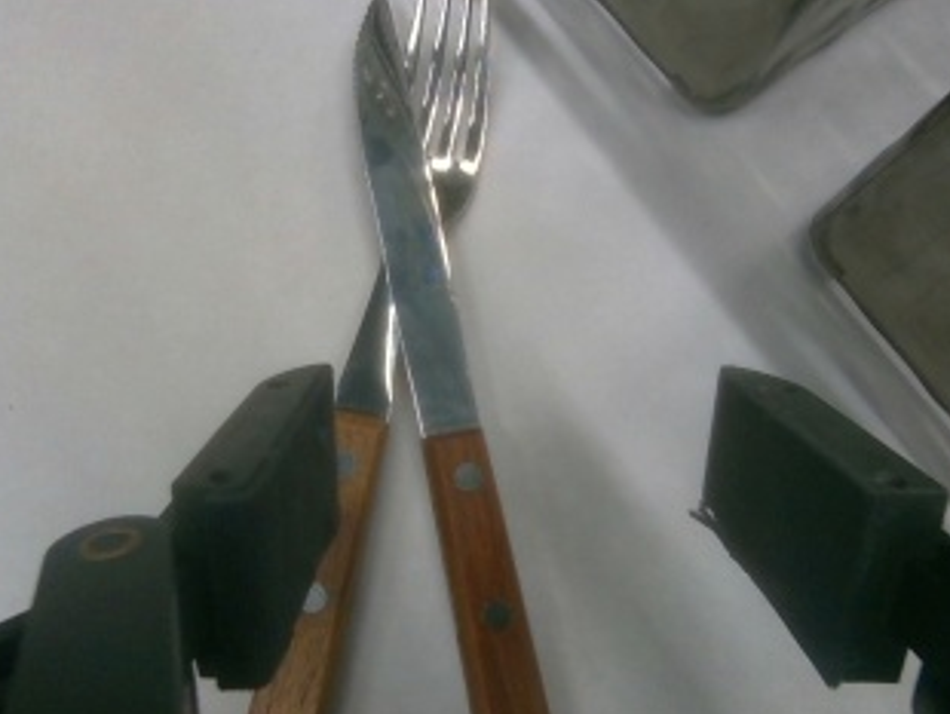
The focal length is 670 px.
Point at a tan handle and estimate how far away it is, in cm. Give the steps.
Pixel: (497, 645)
Edges: (452, 590), (515, 578)
Apparent span = √((515 - 452)² + (590 - 578)²) = 64 px
Real span ≈ 1.3 cm
Depth = focal length · real span / apparent span = 670 · 1.3 / 64 = 13.6 cm
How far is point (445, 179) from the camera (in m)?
0.159
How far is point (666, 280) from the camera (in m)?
0.154
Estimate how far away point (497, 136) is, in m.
0.163
